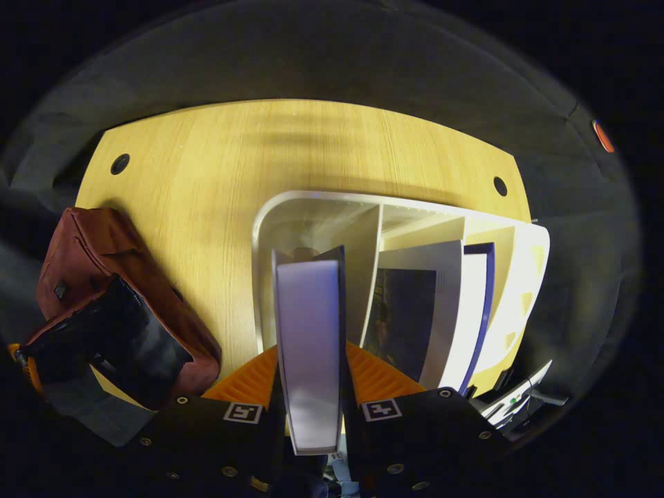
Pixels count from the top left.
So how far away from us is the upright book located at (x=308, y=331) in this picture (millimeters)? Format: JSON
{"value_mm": 108}

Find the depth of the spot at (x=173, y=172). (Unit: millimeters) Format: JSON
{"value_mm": 297}

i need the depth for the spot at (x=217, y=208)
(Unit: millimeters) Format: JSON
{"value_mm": 309}

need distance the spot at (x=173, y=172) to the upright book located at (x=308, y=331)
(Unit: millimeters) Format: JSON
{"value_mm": 381}

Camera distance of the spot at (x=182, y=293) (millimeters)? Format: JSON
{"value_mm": 289}

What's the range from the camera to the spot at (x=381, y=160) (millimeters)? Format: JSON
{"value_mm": 360}

